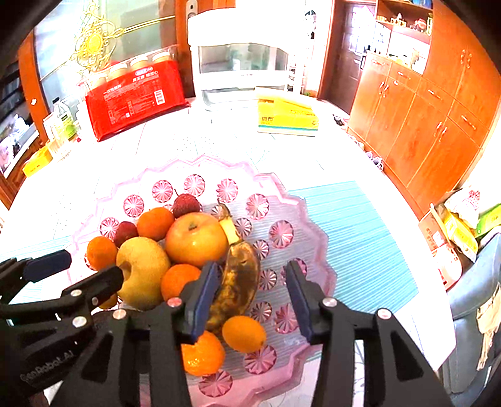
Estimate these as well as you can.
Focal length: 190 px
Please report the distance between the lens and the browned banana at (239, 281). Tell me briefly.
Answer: Approximately 159 mm.
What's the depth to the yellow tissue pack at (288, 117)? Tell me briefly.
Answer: Estimated at 356 mm.
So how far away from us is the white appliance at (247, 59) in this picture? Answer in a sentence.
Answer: That's 364 mm.
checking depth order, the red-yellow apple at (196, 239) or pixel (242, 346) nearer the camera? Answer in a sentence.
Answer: Pixel (242, 346) is closer.
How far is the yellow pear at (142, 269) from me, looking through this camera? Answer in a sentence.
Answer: It's 142 mm away.
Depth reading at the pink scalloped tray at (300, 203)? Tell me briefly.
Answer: Roughly 183 mm.
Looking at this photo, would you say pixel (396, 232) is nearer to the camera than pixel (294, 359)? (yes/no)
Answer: No
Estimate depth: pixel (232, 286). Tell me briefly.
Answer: Close to 158 mm.
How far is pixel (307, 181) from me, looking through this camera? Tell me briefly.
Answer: 303 mm from the camera.
